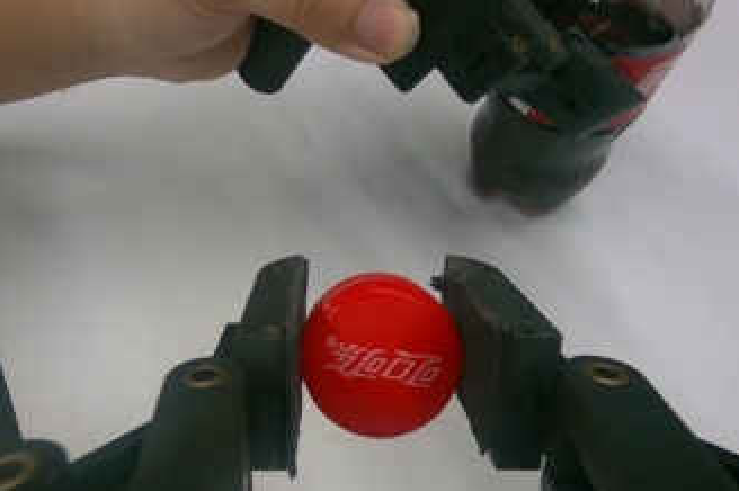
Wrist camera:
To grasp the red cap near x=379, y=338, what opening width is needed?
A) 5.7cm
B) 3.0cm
B

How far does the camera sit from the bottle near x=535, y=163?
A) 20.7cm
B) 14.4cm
A

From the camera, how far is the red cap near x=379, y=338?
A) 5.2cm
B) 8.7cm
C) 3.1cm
B

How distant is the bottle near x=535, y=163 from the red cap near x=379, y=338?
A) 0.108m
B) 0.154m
B

